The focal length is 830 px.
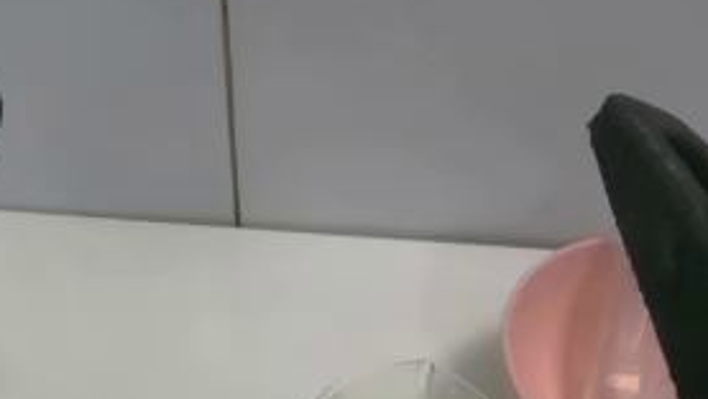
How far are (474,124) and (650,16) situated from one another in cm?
10.2

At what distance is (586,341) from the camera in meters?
0.442

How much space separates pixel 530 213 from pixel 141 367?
0.243 meters

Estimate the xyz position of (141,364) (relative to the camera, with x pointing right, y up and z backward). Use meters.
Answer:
(-0.117, -0.090, -0.449)

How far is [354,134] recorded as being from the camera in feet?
1.567

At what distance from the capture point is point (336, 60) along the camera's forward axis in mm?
444

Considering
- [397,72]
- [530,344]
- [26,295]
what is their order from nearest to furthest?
1. [530,344]
2. [397,72]
3. [26,295]

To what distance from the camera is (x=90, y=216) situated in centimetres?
52.9

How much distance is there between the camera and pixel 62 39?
17.26 inches

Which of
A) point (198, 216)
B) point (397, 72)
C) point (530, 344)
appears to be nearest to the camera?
point (530, 344)

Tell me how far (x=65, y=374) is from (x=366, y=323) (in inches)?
6.68

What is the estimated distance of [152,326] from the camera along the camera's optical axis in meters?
0.468

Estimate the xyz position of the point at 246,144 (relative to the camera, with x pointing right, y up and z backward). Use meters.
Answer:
(-0.064, 0.032, -0.486)

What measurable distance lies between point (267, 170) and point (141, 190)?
0.274ft

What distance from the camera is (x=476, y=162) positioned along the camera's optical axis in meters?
0.489

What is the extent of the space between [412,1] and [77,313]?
0.846ft

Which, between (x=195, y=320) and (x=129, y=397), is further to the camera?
(x=195, y=320)

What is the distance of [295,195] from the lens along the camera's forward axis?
0.511m

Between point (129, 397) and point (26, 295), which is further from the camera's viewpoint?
point (26, 295)

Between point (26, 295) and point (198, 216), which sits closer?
point (26, 295)

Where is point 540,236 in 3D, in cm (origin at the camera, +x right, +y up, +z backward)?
(11.0, -2.2, -52.7)

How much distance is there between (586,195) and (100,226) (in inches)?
11.68

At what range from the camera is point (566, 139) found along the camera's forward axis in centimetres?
47.6
